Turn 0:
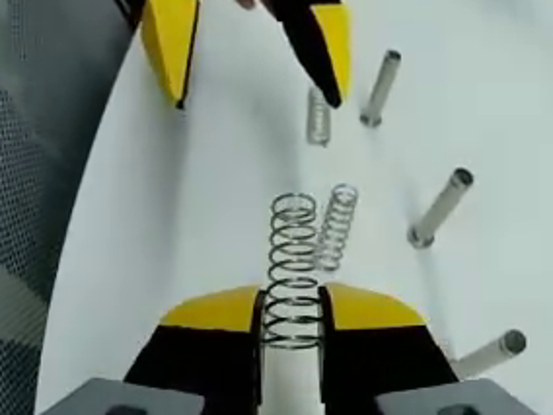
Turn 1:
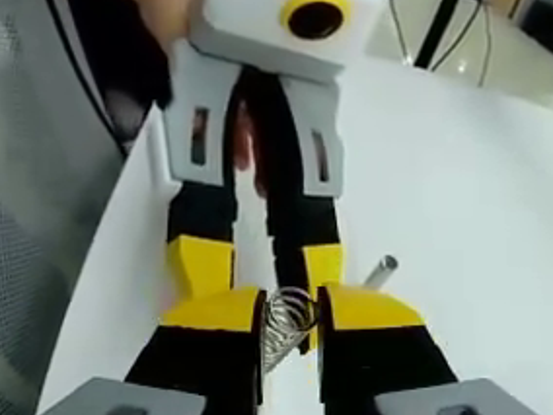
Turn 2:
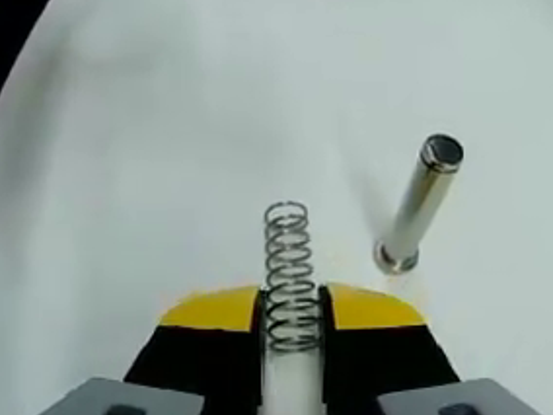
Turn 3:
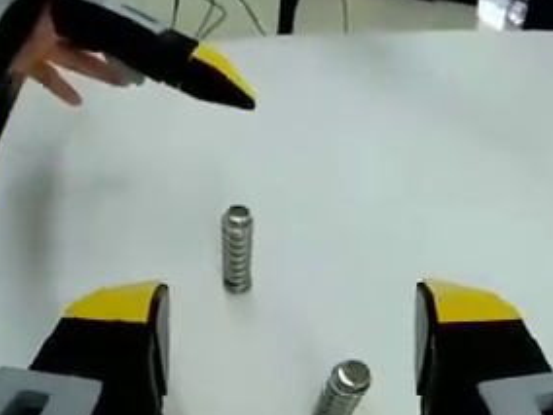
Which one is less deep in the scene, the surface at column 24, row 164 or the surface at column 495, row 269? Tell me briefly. Should be the surface at column 495, row 269.
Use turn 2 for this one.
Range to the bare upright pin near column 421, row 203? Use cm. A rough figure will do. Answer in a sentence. It's 11cm away.
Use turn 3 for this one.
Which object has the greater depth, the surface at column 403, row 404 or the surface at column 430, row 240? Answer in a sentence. The surface at column 430, row 240 is further.
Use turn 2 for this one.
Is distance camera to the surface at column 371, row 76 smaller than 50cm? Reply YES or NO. YES
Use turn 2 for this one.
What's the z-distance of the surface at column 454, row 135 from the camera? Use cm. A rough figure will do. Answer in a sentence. Its depth is about 18cm.
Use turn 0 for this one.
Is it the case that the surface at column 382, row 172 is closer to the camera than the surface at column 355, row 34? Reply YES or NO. YES
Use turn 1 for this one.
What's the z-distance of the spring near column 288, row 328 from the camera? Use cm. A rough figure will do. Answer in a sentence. The depth is 13cm.
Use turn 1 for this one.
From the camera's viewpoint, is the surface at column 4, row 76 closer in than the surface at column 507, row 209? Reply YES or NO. YES
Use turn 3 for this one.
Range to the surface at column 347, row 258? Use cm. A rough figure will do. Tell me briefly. 26cm.
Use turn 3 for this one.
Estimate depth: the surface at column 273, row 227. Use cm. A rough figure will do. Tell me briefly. Close to 28cm.
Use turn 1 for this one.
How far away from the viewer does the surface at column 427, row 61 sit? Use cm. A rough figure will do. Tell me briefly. 83cm, roughly.
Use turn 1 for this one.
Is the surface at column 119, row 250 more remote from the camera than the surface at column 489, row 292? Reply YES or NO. NO
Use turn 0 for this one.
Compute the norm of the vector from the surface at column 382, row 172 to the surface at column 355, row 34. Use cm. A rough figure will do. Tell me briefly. Looks like 17cm.
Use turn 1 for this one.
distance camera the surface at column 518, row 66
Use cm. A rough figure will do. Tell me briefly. Around 331cm.
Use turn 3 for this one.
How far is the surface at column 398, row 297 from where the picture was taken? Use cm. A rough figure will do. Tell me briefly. Maybe 24cm.
